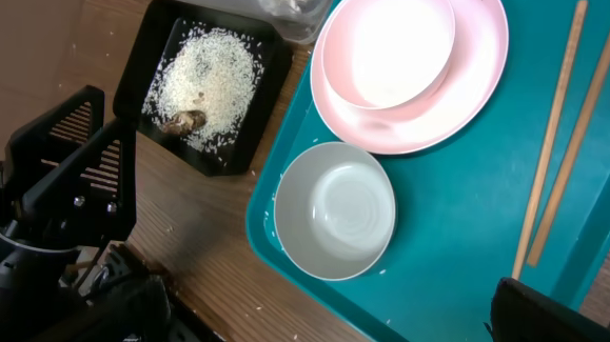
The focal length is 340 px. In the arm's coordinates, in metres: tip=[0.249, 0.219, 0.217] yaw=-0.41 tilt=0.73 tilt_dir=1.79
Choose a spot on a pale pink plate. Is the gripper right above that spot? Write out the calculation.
Pale pink plate: at (397, 131)
Where the gripper would land: (450, 245)
Gap right in the image ≈ -0.041 m
Gap up in the image ≈ 0.102 m
Image right, in the arm's axes = (cos(yaw), sin(yaw)) = (cos(-0.41), sin(-0.41)) = (0.917, -0.399)
Image up, in the arm's axes = (-sin(yaw), cos(yaw)) = (0.399, 0.917)
Move = gap right × image right + gap up × image up = -0.041 × (0.917, -0.399) + 0.102 × (0.399, 0.917) = (0.003, 0.110) m
Target = tip + move = (0.249, 0.219) + (0.003, 0.110) = (0.252, 0.329) m
Length of the move = √(0.003² + 0.110²) = 0.110 m
Lined up (within 0.02 m)? 0.110 ≥ 0.02, so no
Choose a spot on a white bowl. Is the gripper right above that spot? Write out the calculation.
White bowl: at (334, 199)
Where the gripper would land: (450, 245)
Gap right in the image ≈ -0.111 m
Gap up in the image ≈ 0.041 m
Image right, in the arm's axes = (cos(yaw), sin(yaw)) = (cos(-0.41), sin(-0.41)) = (0.917, -0.399)
Image up, in the arm's axes = (-sin(yaw), cos(yaw)) = (0.399, 0.917)
Move = gap right × image right + gap up × image up = -0.111 × (0.917, -0.399) + 0.041 × (0.399, 0.917) = (-0.085, 0.082) m
Target = tip + move = (0.249, 0.219) + (-0.085, 0.082) = (0.164, 0.301) m
Length of the move = √((-0.085)² + 0.082²) = 0.118 m
Lined up (within 0.02 m)? 0.118 ≥ 0.02, so no
